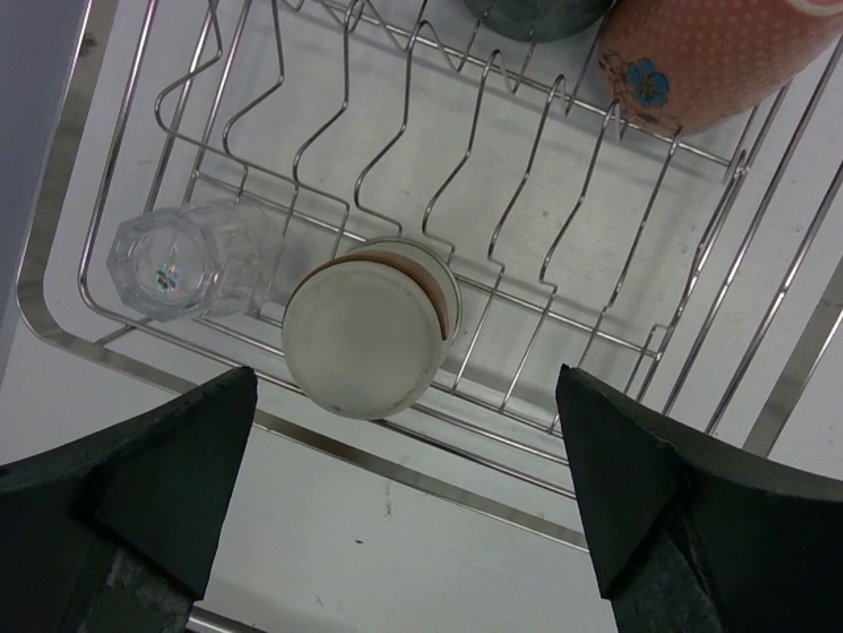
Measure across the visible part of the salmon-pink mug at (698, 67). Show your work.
Physical size ≈ 8.7 cm
Edge pixels: (601, 67), (805, 67)
Size in pixels = 805 - 601 = 204 px
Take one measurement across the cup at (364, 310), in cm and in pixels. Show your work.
Physical size ≈ 6.4 cm
Edge pixels: (336, 259), (414, 401)
Size in pixels = √((414 - 336)² + (401 - 259)²) = 162 px
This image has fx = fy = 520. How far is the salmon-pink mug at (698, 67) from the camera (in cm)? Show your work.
Distance from the camera = focal length × physical size / size in pixels = 520 × 8.7 / 204 = 22.2 cm
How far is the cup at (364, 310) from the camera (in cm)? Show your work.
Distance from the camera = focal length × physical size / size in pixels = 520 × 6.4 / 162 = 20.5 cm
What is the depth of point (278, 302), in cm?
31.4
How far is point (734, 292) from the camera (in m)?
0.303
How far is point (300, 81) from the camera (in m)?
0.296
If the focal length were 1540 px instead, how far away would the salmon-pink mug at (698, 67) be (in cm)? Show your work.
Distance from the camera = focal length × physical size / size in pixels = 1540 × 8.7 / 204 = 65.7 cm
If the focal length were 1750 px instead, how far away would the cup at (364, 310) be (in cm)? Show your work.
Distance from the camera = focal length × physical size / size in pixels = 1750 × 6.4 / 162 = 69.1 cm
